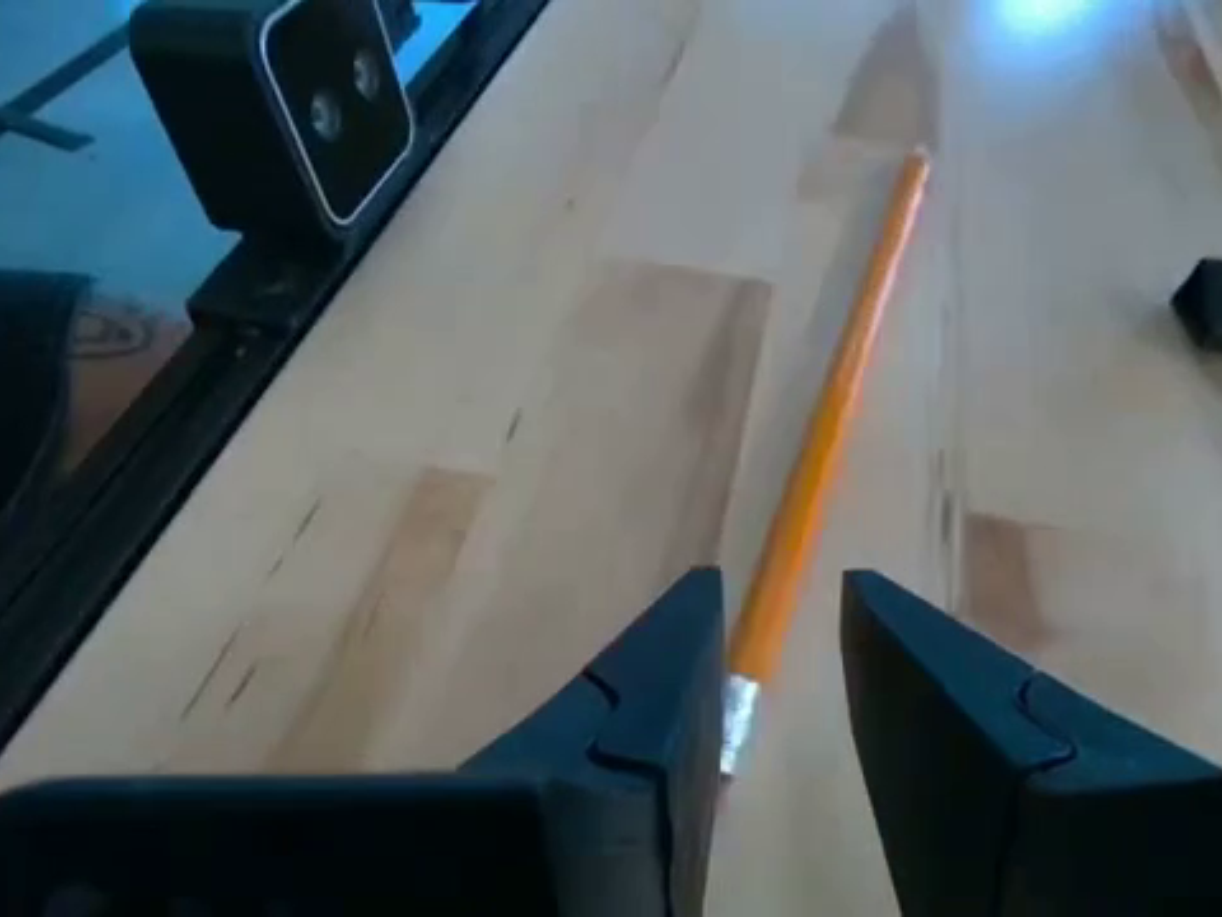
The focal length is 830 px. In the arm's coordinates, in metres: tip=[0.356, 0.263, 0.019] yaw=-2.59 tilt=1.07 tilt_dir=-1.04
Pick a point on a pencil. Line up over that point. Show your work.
Pencil: pixel (787, 548)
Spot straight below the gripper: (777, 691)
Gap right in the image ≈ 0.003 m
Gap up in the image ≈ 0.025 m
Image right, in the arm's axes = (cos(yaw), sin(yaw)) = (cos(-2.59), sin(-2.59)) = (-0.852, -0.524)
Image up, in the arm's axes = (-sin(yaw), cos(yaw)) = (0.524, -0.852)
Move = gap right × image right + gap up × image up = 0.003 × (-0.852, -0.524) + 0.025 × (0.524, -0.852) = (0.011, -0.023) m
New position = tip + move = (0.356, 0.263) + (0.011, -0.023) = (0.367, 0.240) m
Length of the move = √(0.011² + (-0.023)²) = 0.025 m
Lined up before the move (within 0.02 m)? 0.025 ≥ 0.02, so no
